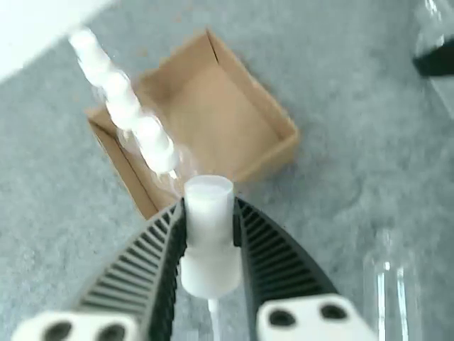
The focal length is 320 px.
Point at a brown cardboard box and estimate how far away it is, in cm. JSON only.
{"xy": [218, 111], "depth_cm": 34.8}
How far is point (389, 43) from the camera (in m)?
0.318
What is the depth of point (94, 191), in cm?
35.5
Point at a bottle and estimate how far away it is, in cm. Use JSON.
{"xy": [391, 282], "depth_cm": 26.7}
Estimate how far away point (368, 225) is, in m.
0.282
